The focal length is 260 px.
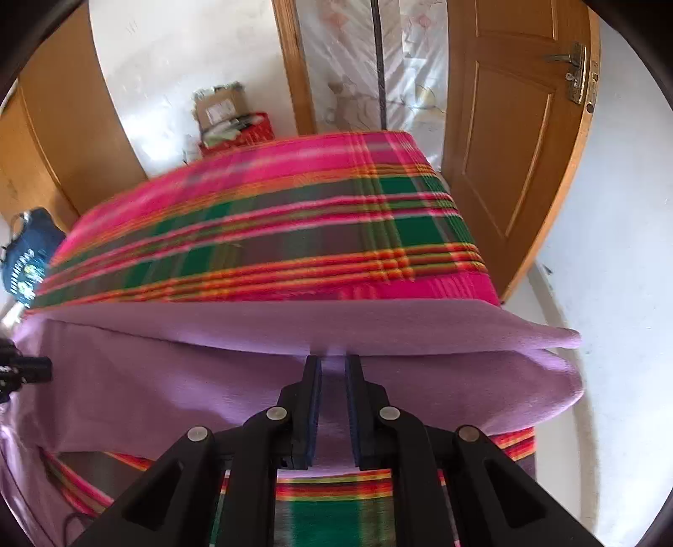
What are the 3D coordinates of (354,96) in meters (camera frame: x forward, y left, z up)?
(1.101, -0.111, 1.077)

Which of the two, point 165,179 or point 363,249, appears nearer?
point 363,249

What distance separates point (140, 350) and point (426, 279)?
19.8 centimetres

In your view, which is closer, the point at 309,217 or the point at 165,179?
the point at 309,217

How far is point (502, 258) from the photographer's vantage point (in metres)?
0.817

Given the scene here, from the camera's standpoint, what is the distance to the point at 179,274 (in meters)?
0.196

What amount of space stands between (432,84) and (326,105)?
619 mm

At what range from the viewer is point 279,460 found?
0.063 meters

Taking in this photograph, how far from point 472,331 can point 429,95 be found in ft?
5.104

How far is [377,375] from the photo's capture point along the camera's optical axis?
0.117 m

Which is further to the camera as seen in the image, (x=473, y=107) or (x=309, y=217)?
(x=473, y=107)

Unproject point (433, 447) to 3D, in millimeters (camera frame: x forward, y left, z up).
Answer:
(65, -30, -46)

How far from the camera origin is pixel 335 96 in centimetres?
109.3

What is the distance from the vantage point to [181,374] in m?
0.124

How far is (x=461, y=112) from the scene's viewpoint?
0.929 meters

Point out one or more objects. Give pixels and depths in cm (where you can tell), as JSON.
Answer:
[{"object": "dark blue bag", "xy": [27, 253]}, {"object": "cardboard box", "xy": [219, 107], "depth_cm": 79.4}, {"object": "wooden door", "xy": [513, 139], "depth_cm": 58.6}]

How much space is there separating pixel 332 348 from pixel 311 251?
3.60 inches

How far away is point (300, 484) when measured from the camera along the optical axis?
0.102 meters
